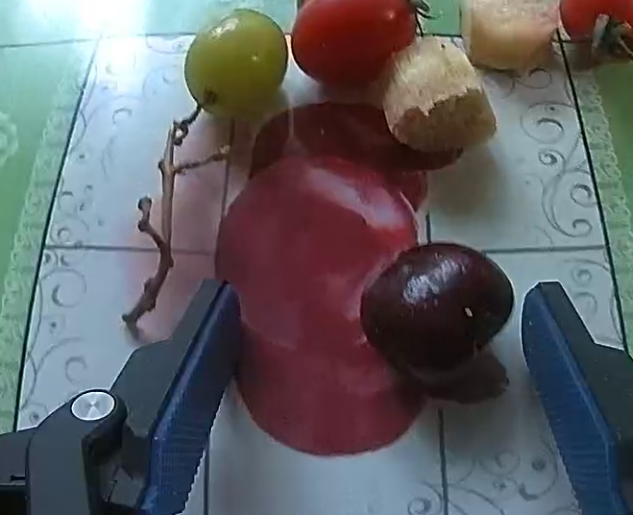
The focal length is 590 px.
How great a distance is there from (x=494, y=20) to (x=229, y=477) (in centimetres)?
13.2

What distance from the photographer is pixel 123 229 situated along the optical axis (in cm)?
13.9

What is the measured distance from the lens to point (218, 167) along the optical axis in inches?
5.73

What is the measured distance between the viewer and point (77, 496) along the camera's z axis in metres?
0.068

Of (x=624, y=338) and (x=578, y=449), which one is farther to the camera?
(x=624, y=338)

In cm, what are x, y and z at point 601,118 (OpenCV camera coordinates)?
(8.0, -3.7, 14.9)

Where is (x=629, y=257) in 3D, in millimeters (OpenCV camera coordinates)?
(78, 2, 134)

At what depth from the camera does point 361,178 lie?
0.144 metres

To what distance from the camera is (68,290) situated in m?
0.134

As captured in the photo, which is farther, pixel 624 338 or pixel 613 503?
pixel 624 338

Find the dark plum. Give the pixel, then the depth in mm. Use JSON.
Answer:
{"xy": [436, 309], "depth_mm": 109}

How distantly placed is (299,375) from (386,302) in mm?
27

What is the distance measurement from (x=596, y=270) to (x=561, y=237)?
0.012 meters

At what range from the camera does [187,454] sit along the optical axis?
0.297 ft

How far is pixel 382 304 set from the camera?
0.113 meters

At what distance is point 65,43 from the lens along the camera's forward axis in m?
0.163

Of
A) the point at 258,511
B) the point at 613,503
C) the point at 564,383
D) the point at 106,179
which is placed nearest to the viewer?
the point at 613,503

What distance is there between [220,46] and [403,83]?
4.5cm
